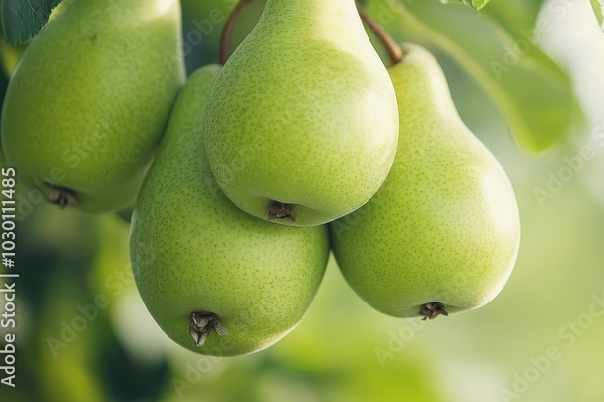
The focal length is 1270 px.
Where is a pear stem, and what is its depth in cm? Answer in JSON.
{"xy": [233, 22], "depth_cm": 43.1}
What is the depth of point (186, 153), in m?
0.393
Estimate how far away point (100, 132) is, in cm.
40.9
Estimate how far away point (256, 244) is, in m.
0.381
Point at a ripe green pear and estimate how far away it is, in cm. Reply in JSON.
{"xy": [215, 248], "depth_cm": 37.8}
